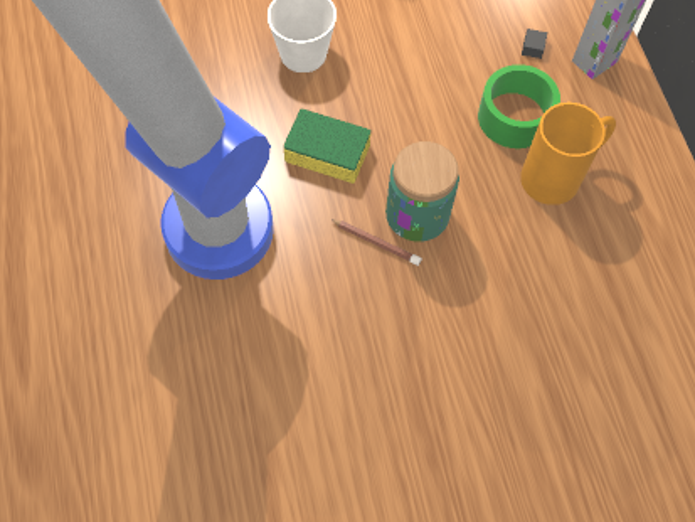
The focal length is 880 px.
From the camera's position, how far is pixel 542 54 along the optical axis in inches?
46.28

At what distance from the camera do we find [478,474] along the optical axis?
94.8 centimetres

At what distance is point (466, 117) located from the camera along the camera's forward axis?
3.751 feet

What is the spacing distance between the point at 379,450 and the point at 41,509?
367 mm

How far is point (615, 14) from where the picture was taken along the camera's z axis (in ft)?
3.492

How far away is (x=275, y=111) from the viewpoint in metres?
1.142

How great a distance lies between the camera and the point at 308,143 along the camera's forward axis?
1.080m

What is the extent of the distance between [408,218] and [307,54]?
0.885 ft

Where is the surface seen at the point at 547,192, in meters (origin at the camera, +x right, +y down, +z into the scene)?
(0.239, -0.082, 1.067)

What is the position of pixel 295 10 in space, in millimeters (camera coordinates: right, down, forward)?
(-69, -328, 1155)

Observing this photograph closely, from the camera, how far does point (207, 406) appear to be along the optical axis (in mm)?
974

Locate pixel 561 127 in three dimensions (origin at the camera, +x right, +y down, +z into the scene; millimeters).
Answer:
(254, -159, 1061)

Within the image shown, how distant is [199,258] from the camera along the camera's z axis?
1.013 m

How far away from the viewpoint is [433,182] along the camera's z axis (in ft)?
3.189

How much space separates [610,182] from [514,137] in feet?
0.430

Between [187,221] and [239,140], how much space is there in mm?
171
